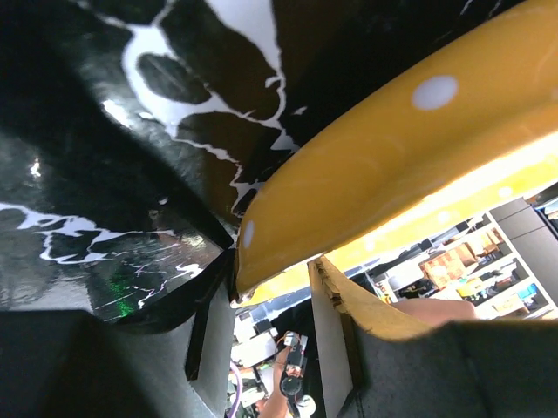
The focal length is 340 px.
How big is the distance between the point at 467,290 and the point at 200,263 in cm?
379.3

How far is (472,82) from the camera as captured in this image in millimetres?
62

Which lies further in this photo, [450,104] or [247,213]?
[247,213]

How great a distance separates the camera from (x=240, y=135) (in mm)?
75

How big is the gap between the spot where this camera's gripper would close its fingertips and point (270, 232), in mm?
60

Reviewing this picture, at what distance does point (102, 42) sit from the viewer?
4.2 centimetres

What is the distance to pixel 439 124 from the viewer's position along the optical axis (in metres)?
0.064

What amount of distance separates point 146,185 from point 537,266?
4426mm

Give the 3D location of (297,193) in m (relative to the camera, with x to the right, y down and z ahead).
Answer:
(0.004, -0.005, 0.083)

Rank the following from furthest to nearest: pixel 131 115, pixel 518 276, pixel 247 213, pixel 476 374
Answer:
pixel 518 276, pixel 247 213, pixel 131 115, pixel 476 374

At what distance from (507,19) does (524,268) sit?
4238mm

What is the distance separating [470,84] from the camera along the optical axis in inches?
2.45

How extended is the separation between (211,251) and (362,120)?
0.295 feet

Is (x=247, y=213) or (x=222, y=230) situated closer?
(x=247, y=213)

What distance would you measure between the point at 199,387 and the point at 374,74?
0.263ft

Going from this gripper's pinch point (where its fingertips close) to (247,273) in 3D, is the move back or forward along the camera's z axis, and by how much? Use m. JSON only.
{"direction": "back", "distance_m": 0.049}

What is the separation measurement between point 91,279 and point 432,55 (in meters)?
0.114

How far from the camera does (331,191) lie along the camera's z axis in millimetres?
78

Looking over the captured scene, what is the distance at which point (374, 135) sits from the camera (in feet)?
0.235

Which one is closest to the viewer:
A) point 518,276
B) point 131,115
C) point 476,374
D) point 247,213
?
point 476,374

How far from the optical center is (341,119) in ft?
0.257

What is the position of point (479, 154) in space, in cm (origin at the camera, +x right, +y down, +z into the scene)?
(3.6, -1.0, 6.1)

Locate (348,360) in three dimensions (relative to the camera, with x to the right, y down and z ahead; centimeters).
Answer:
(1.4, 3.1, 7.1)

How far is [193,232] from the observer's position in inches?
4.50

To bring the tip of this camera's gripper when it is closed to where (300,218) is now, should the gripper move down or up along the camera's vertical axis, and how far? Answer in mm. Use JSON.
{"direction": "up", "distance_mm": 18}

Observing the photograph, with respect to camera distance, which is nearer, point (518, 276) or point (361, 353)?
point (361, 353)

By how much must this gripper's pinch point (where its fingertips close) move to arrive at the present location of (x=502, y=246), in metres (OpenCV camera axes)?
(2.370, 0.341, 3.435)
